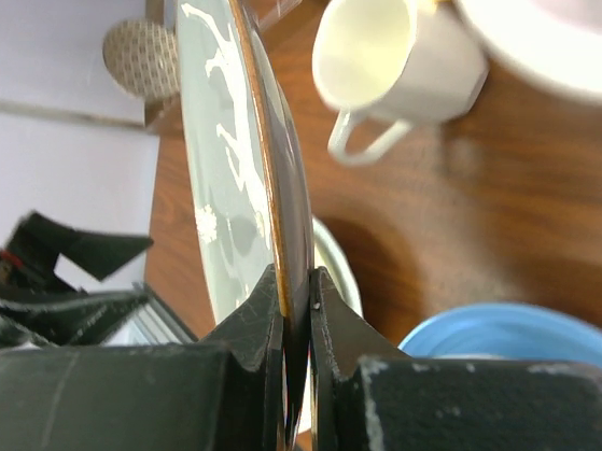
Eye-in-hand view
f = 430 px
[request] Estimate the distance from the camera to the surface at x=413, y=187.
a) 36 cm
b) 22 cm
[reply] a)
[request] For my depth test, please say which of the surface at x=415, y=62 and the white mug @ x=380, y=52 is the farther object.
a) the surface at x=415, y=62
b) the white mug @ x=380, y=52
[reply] b)
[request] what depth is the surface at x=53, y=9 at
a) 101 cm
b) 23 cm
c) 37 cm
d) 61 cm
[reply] d)
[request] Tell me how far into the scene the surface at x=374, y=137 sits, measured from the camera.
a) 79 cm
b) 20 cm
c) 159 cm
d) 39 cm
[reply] d)
